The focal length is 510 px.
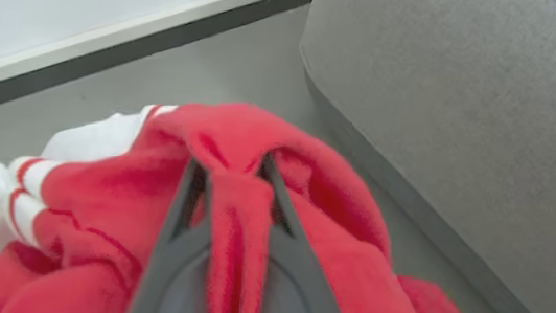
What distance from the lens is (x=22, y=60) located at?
0.599 m

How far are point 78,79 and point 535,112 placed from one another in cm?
55.4

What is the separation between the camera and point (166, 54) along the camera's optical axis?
2.442ft

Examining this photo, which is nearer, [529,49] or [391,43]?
[529,49]

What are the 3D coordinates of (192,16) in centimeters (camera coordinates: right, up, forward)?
(-12.4, 20.5, 72.4)

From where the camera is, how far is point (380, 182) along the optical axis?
0.608 m

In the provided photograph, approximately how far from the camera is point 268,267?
78 millimetres

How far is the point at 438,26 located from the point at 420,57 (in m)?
0.032

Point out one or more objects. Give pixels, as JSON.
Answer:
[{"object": "clothing", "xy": [52, 306]}]

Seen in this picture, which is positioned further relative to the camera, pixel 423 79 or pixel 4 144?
pixel 4 144

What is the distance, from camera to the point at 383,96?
524 mm

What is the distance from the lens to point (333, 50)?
0.557 meters

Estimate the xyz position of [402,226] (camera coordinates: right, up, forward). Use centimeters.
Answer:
(14.6, -8.2, 62.8)

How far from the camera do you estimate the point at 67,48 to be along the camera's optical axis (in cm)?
62.8

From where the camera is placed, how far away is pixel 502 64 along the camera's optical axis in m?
0.415

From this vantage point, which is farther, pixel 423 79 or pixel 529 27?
pixel 423 79

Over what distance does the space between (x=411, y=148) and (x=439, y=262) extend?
0.165 metres

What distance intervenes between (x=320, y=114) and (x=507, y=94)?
0.271 metres
